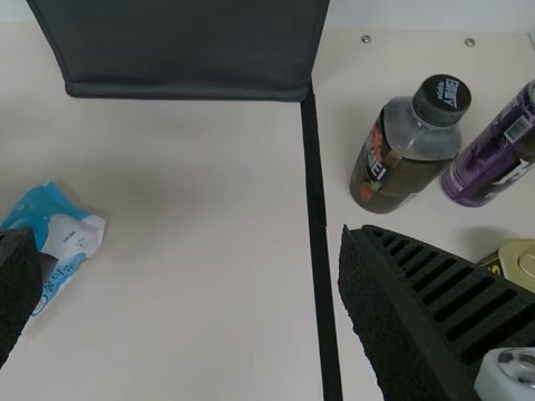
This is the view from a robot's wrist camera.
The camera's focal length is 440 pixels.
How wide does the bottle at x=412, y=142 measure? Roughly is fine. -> about 0.07 m
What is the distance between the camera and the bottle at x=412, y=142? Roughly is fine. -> about 0.37 m
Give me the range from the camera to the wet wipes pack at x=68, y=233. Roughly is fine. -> about 0.41 m
